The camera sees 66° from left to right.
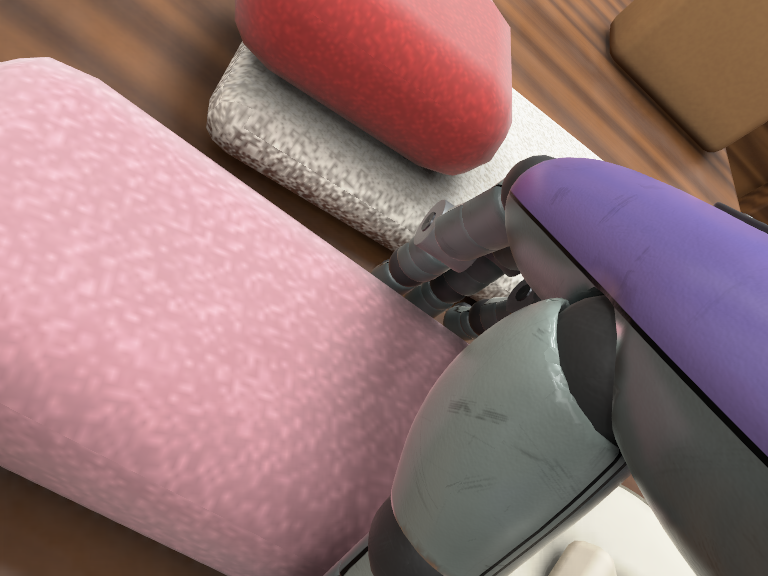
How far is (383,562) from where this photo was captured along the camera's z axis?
0.321 feet

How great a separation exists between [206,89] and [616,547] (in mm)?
253

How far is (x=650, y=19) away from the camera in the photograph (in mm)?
545

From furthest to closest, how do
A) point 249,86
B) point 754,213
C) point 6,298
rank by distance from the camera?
point 754,213 > point 249,86 > point 6,298

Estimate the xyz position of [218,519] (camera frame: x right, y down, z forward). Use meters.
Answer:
(-0.035, 0.049, 0.125)

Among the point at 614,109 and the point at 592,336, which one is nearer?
the point at 592,336

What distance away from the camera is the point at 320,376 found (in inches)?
5.52

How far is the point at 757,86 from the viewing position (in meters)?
0.559

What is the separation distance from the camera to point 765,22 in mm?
520

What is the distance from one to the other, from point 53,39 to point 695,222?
0.222m

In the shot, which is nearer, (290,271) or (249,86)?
(290,271)

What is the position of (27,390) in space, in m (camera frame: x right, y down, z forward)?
(-0.067, 0.019, 0.111)

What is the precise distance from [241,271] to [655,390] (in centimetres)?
9.9

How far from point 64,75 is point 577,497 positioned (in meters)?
0.142

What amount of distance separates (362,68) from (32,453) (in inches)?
6.02

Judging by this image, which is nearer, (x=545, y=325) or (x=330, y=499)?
(x=545, y=325)

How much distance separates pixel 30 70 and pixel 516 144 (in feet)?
0.788

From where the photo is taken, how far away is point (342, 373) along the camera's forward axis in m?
0.144

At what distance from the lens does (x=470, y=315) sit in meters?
0.203

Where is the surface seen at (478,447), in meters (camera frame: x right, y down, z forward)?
(0.013, 0.023, 0.084)

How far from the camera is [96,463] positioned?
11.8 cm

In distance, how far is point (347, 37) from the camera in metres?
0.198

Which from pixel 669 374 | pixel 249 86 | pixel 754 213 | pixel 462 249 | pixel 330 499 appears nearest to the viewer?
pixel 669 374
